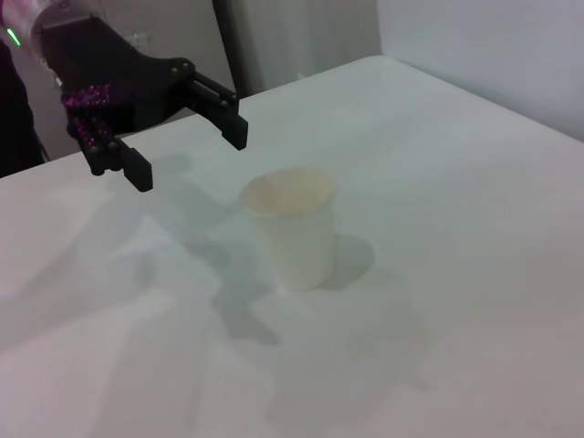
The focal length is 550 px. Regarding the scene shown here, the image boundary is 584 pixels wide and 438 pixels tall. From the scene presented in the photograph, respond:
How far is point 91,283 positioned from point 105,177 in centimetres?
21.0

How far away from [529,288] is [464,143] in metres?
0.23

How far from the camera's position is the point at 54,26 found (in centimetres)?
38.2

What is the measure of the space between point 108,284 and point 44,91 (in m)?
1.89

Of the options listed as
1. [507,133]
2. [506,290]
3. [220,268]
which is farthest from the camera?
[507,133]

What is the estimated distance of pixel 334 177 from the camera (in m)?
0.60

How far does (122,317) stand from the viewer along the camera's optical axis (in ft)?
1.52

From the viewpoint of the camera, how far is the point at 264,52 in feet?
6.65

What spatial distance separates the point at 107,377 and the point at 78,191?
318mm

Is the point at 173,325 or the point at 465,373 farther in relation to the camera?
the point at 173,325

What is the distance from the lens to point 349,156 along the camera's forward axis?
0.63 m

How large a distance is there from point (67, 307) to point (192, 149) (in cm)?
28.6

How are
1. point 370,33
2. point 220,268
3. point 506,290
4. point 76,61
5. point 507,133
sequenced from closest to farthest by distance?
point 76,61 → point 506,290 → point 220,268 → point 507,133 → point 370,33

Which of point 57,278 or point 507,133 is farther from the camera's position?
point 507,133

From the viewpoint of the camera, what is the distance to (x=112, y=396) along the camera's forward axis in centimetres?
39.7

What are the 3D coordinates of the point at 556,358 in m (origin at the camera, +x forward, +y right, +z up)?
(0.362, 0.168, -0.089)

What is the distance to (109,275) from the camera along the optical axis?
0.52 metres

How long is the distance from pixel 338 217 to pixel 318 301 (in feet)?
0.38

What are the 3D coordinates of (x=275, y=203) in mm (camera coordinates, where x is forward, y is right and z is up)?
(461, -19, 15)

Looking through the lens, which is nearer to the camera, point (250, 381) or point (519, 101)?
point (250, 381)

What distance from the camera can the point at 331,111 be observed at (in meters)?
0.74

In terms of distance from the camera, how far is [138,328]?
450 mm

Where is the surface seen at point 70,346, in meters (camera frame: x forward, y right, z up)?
(0.447, -0.182, -0.101)
